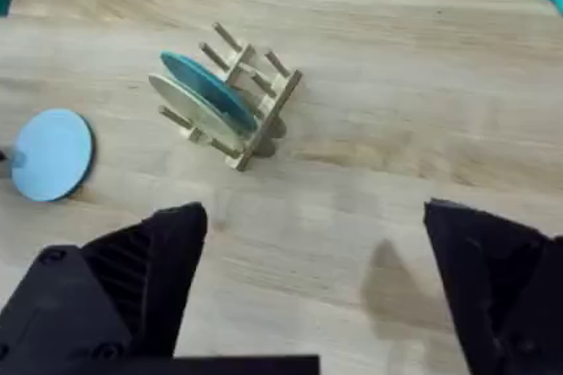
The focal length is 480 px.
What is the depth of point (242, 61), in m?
0.535
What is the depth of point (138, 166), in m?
0.554
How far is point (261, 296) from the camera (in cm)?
48.4
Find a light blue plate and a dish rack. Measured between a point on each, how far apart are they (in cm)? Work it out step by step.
Light blue plate: pixel (53, 153), depth ≈ 58.5 cm
Dish rack: pixel (269, 91), depth ≈ 50.9 cm
Offset across the image ≈ 27.6 cm
Depth offset = 58.5 − 50.9 = 7.6 cm
Straight-line distance = √(offset across the image² + depth offset²) = √(27.6² + 7.6²) = 28.6 cm
